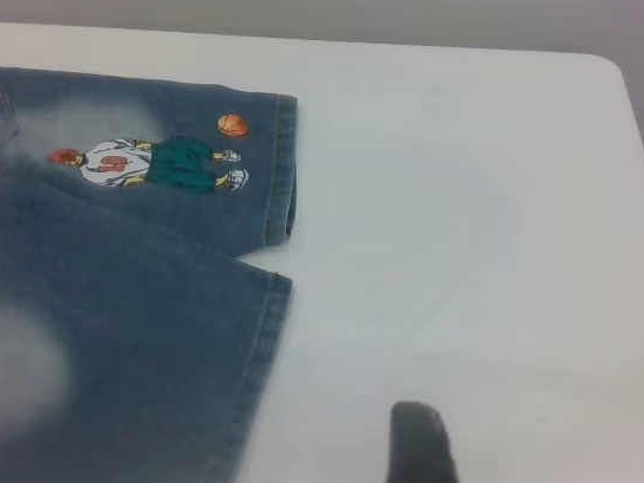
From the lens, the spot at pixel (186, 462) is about 45.2 centimetres away.
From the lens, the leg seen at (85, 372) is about 48.6 centimetres away.
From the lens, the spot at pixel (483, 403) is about 48.4 centimetres away.
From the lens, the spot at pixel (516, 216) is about 59.4 centimetres away.
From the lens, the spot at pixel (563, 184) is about 61.8 centimetres away.
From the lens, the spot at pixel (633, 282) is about 55.1 centimetres away.
